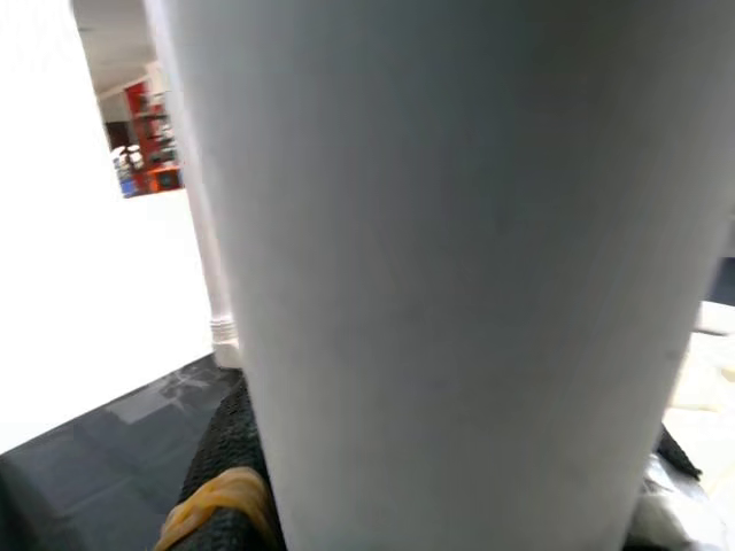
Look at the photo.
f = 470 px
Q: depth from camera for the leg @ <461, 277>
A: Seen from the camera, the leg @ <461, 277> lies at a depth of 0.044 metres.
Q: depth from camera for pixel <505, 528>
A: Seen from the camera, pixel <505, 528> lies at a depth of 0.058 metres.
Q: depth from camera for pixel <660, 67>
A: Seen from the camera, pixel <660, 67> lies at a depth of 0.037 metres.
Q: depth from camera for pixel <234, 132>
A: Seen from the camera, pixel <234, 132> lies at a depth of 0.044 metres.
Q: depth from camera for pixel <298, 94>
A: Seen from the camera, pixel <298, 94> lies at a depth of 0.040 metres.
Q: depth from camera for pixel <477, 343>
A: Seen from the camera, pixel <477, 343> lies at a depth of 0.046 metres.
